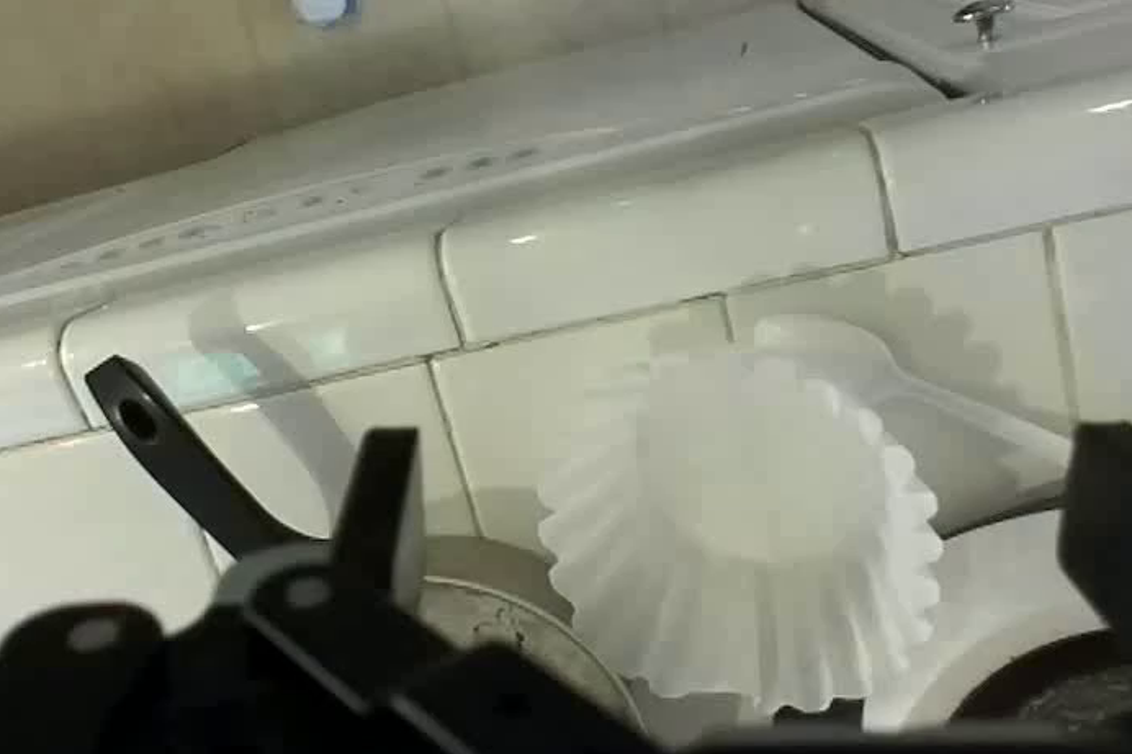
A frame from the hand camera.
**To put the handle located at (151, 426) on the opposite side of the fluted filter located at (740, 540) in the camera's view, should it be moved right or left?**
Right.

**To narrow the gap between the handle located at (151, 426) and the fluted filter located at (740, 540) by nudging only the fluted filter located at (740, 540), which side of the fluted filter located at (740, 540) do you touch, right or left, in the camera's view?**
Right.

**If y counts upward from the bottom of the image, does max(y of the handle located at (151, 426), y of the fluted filter located at (740, 540)) equal the y of the handle located at (151, 426)?**
Yes.

